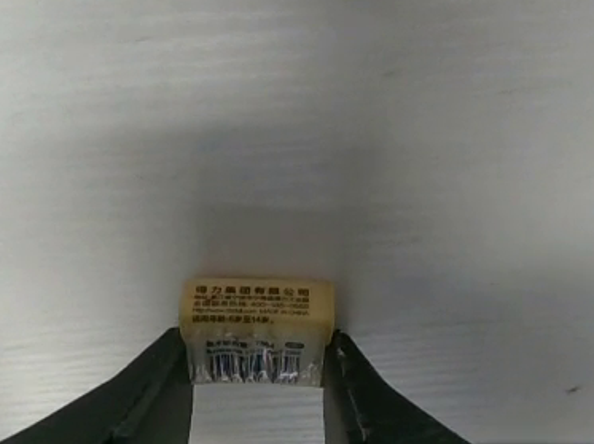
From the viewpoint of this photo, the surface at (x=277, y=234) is 132 millimeters away.
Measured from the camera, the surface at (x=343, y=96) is 114 millimeters away.
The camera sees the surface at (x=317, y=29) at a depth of 108 millimeters.
